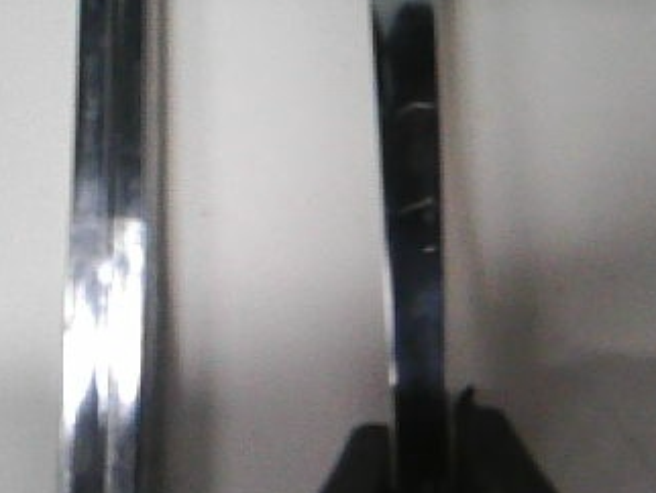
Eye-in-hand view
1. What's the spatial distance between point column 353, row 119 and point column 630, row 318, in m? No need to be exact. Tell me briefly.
About 0.04 meters.
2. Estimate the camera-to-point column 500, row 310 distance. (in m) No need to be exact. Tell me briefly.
It's about 0.12 meters away.
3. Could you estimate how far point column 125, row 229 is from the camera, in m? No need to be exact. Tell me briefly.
About 0.13 meters.
